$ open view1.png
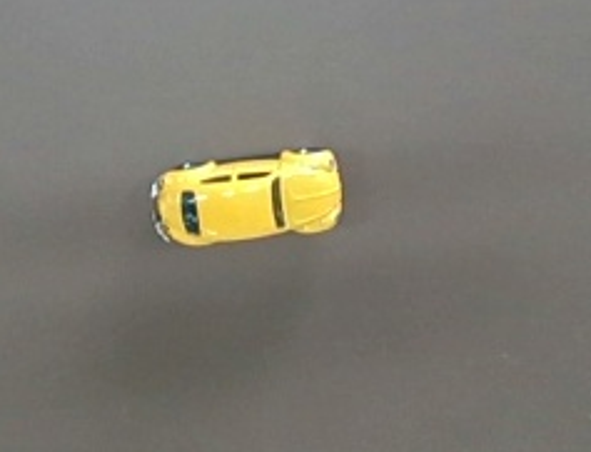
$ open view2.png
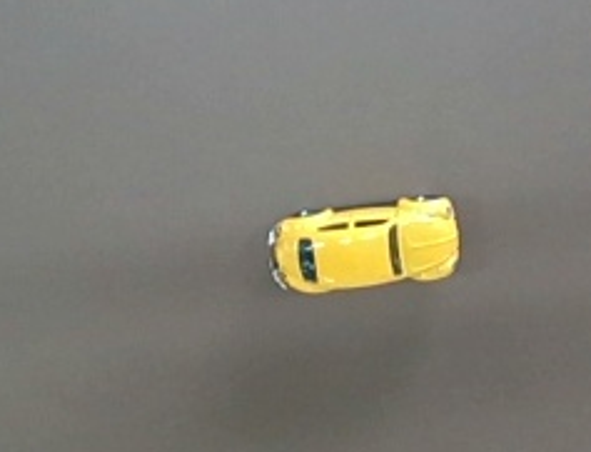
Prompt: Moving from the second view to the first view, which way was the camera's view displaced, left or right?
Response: right

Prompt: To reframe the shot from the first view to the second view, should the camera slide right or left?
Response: left

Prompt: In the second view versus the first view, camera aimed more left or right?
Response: left

